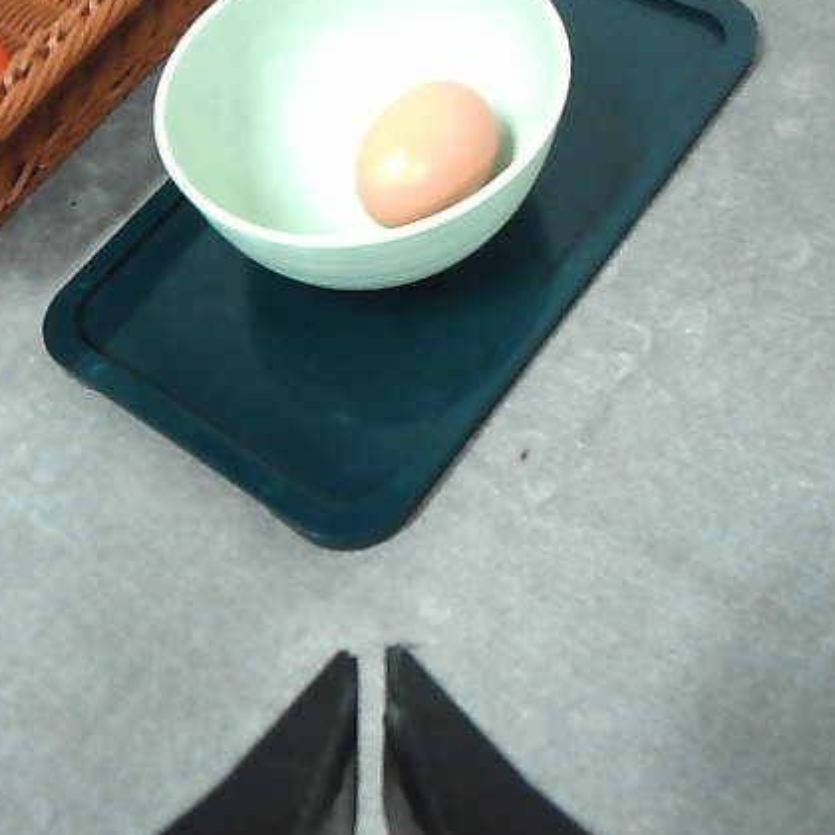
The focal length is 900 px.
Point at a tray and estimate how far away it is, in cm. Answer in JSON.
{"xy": [333, 400], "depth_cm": 30.9}
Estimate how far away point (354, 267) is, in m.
0.278
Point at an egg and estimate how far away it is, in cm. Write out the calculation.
Pixel: (428, 152)
Endpoints: (358, 184), (493, 116)
Apparent size = sqrt((493 - 358)^2 + (184 - 116)^2) = 151 px
Actual size: about 5.0 cm
Depth = focal length * actual size / apparent size = 900 * 5.0 / 151 = 29.8 cm
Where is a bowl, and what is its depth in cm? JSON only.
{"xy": [275, 86], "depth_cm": 32.5}
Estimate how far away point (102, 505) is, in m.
0.309
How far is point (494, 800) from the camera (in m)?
0.084
